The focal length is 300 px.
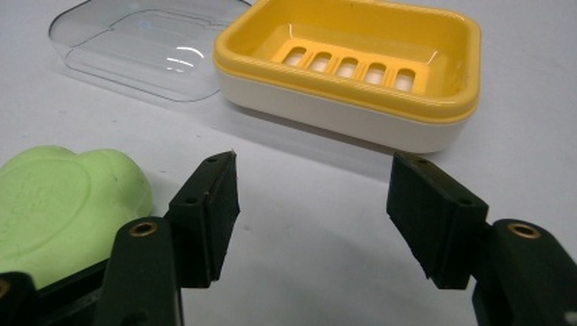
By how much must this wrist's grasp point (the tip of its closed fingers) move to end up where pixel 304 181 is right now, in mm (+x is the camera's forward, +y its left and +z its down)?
(28, 1, 2)

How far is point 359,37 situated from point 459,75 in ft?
0.24

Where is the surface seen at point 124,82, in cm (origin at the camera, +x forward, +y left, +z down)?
(19.3, 10.8, -5.3)

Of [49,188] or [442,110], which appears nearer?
[49,188]

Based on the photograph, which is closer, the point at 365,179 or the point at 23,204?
the point at 23,204

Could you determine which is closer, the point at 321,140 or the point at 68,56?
the point at 321,140

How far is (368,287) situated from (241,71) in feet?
0.36

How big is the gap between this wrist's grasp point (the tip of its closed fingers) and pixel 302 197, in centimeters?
2.4

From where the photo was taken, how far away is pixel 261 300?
107mm

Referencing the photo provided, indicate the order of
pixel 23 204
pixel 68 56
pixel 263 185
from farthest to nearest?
pixel 68 56 → pixel 263 185 → pixel 23 204

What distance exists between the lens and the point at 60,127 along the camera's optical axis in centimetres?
16.8

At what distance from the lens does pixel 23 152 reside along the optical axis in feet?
0.36

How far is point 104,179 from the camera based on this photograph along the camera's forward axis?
0.10 meters

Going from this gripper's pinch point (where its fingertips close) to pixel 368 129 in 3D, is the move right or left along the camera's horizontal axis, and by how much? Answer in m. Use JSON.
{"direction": "right", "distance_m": 0.028}

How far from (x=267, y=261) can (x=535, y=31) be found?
0.862 feet

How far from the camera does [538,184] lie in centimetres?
13.7

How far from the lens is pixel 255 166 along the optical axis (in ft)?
0.48

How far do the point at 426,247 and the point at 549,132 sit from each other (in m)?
0.14

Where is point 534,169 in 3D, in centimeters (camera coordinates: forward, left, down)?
(14.2, -11.9, 0.3)

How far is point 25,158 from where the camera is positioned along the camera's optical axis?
0.11 metres

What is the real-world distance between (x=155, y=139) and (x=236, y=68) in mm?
59

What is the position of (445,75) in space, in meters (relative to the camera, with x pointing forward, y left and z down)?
(0.163, -0.087, -0.048)

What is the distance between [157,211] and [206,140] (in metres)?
0.05

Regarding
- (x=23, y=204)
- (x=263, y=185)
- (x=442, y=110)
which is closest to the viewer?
(x=23, y=204)

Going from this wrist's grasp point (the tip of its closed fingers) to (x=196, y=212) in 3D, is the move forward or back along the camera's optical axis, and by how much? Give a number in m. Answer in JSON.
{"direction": "back", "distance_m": 0.046}

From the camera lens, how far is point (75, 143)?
0.16 metres

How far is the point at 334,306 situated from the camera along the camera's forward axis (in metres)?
0.10
